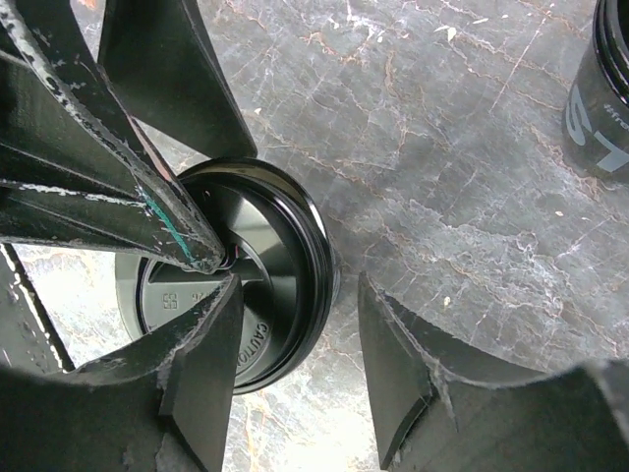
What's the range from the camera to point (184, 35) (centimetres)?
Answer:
Approximately 15.8 centimetres.
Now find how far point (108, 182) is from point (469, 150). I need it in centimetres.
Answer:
Approximately 19.2 centimetres.
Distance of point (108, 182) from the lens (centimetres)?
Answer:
Approximately 12.9 centimetres.
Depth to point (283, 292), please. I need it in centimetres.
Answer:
Approximately 15.1 centimetres.
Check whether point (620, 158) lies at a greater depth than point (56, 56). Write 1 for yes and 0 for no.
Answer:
1
